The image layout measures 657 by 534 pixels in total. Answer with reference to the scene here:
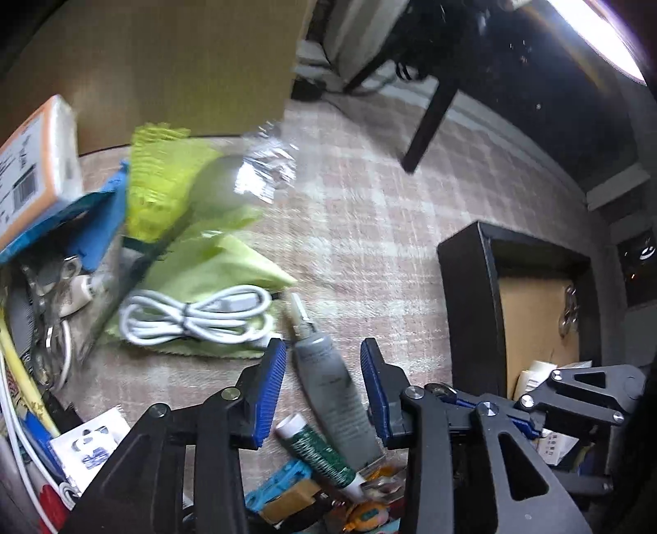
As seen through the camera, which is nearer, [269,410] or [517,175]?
[269,410]

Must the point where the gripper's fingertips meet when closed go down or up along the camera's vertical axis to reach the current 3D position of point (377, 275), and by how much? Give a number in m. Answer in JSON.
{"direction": "up", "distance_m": 0.037}

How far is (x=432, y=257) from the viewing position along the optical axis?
18.3 centimetres

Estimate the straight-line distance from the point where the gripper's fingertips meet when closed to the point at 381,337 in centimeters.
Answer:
4.1

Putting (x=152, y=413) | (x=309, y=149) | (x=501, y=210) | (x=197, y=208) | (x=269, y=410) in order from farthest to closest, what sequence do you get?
(x=501, y=210) → (x=309, y=149) → (x=197, y=208) → (x=269, y=410) → (x=152, y=413)

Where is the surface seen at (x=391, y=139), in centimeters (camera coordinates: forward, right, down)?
(19.8, 6.0, -12.6)

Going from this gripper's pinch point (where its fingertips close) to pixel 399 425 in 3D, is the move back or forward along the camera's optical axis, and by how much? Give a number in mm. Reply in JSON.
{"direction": "back", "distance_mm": 65}

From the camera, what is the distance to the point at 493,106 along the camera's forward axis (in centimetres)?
26.0

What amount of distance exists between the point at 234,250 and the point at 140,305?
57mm

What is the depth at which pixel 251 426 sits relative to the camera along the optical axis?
65 millimetres

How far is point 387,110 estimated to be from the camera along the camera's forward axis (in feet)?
0.67

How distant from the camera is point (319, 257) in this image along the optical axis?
0.480 ft

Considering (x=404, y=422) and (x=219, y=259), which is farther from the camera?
(x=219, y=259)

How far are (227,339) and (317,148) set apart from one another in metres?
0.14

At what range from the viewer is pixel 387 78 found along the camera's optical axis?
0.23m

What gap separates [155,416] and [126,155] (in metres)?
0.17

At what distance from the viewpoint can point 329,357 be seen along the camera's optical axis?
12.7cm

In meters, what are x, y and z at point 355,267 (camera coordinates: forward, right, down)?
(0.156, 0.019, -0.007)

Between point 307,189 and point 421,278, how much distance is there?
101 mm

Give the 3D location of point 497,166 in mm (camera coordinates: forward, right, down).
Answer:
(264, 238, -155)

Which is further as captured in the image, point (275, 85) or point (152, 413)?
point (275, 85)

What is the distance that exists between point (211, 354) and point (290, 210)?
3.67 inches

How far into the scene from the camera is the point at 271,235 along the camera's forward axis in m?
0.14

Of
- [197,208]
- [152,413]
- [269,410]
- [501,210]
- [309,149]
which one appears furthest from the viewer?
[501,210]

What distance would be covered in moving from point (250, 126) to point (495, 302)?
20.3 cm

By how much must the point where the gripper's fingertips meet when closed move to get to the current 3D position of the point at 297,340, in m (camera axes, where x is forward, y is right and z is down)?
(0.001, -0.015, -0.001)

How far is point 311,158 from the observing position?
0.16 metres
